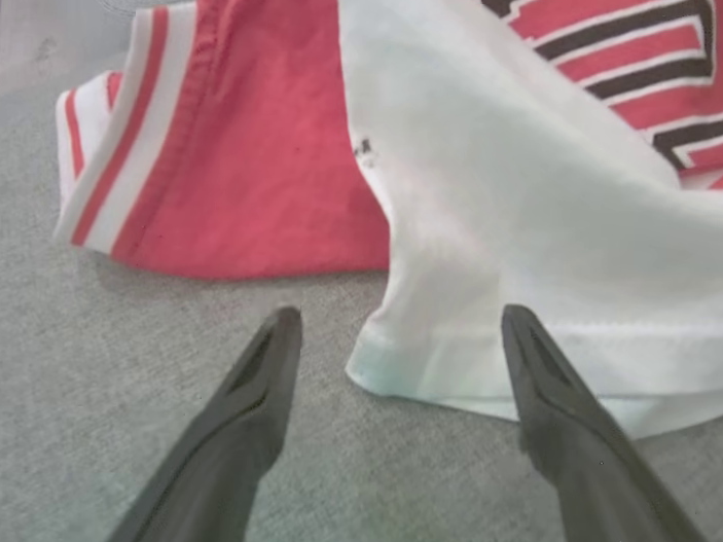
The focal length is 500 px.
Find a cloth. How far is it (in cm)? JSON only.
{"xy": [684, 288], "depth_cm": 11.2}
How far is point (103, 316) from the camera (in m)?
0.140
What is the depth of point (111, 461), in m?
0.114
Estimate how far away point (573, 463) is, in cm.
7.3
